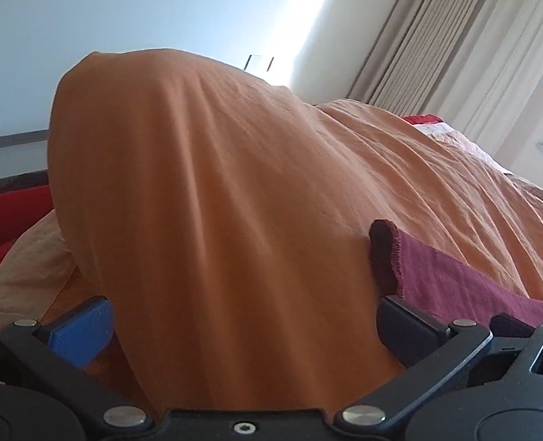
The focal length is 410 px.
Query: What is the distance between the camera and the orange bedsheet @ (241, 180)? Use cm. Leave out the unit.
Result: 22.6
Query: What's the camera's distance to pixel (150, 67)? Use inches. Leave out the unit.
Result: 9.6
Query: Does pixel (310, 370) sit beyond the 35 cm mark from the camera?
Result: No.
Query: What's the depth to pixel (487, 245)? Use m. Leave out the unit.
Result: 0.437
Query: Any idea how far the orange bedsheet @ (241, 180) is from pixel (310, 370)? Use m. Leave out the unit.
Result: 0.109
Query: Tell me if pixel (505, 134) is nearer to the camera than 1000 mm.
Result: No.
